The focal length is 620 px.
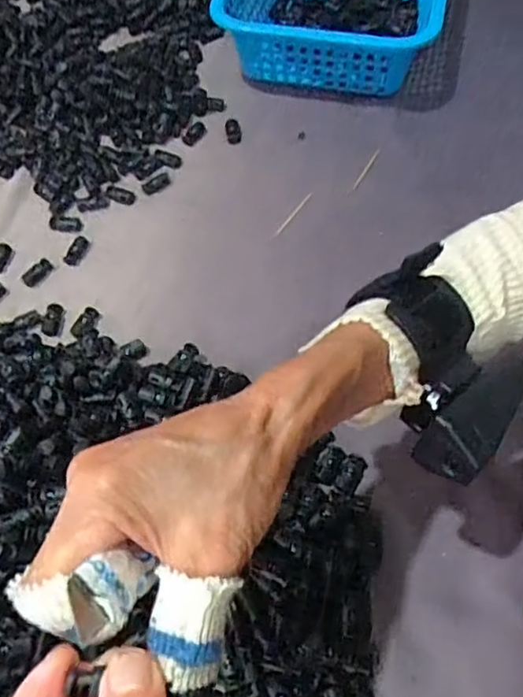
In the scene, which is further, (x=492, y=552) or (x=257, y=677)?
(x=492, y=552)

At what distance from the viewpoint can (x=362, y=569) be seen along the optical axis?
38.6 centimetres

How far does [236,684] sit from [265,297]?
0.30 meters

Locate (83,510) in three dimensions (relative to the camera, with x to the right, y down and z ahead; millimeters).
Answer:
(-59, 54, 204)

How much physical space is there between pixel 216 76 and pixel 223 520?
0.56m

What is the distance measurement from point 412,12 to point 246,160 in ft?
0.87

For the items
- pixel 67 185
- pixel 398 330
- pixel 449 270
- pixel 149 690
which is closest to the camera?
pixel 149 690

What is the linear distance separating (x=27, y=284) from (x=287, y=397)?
0.37m

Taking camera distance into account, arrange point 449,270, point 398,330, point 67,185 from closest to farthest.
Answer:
point 398,330 < point 449,270 < point 67,185

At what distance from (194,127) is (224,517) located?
19.89 inches

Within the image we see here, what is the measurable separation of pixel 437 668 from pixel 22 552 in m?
0.25

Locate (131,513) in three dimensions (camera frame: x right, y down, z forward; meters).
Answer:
(-0.043, 0.055, 0.206)

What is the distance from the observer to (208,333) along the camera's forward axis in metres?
0.51

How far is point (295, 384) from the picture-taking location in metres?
0.24

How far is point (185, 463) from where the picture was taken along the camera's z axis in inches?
8.40

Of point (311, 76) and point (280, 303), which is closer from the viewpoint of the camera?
point (280, 303)

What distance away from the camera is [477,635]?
373mm

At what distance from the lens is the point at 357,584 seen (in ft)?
1.24

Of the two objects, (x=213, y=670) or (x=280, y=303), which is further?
(x=280, y=303)

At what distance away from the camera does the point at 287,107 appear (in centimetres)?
65.3

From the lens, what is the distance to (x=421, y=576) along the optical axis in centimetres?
39.2

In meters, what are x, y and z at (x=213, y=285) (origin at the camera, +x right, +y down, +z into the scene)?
(-0.042, -0.054, 0.536)

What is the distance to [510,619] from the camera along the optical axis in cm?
37.6
